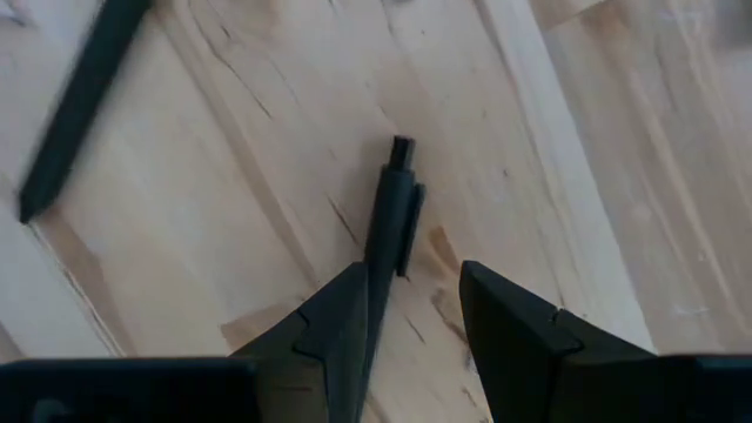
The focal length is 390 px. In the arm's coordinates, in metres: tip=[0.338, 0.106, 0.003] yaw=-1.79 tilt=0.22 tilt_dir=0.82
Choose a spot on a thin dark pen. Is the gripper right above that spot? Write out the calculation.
Thin dark pen: pixel (391, 217)
Spot straight below the gripper: (424, 262)
Offset right in the image ≈ -0.010 m
Offset up in the image ≈ 0.015 m
Image right, in the arm's axes = (cos(yaw), sin(yaw)) = (cos(-1.79), sin(-1.79)) = (-0.217, -0.976)
Image up, in the arm's axes = (-sin(yaw), cos(yaw)) = (0.976, -0.217)
Move = offset right * image right + offset up * image up = -0.010 * (-0.217, -0.976) + 0.015 * (0.976, -0.217) = (0.017, 0.007) m
Goal = tip + move = (0.338, 0.106) + (0.017, 0.007) = (0.355, 0.113) m
Length of the move = sqrt(0.017^2 + 0.007^2) = 0.018 m
Lined up (within 0.02 m)? 0.018 < 0.02, so yes
